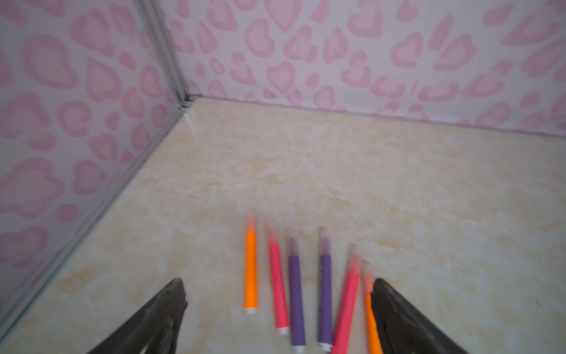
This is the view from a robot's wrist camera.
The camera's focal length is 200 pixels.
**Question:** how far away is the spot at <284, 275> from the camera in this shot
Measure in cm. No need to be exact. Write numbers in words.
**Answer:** twenty-seven centimetres

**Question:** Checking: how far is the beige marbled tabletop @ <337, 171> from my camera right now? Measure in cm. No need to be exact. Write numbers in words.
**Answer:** thirty-eight centimetres

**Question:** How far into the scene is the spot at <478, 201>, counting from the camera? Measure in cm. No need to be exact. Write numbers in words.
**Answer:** thirty-three centimetres

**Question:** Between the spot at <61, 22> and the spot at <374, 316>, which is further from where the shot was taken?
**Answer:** the spot at <61, 22>

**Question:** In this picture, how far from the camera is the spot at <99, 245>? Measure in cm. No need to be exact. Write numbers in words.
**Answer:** thirty-one centimetres

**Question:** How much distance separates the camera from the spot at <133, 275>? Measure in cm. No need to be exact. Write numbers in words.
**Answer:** twenty-eight centimetres

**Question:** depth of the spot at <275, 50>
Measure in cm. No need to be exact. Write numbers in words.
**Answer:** forty-six centimetres

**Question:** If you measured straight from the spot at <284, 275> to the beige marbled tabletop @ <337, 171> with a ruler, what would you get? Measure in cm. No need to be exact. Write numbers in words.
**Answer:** twenty centimetres

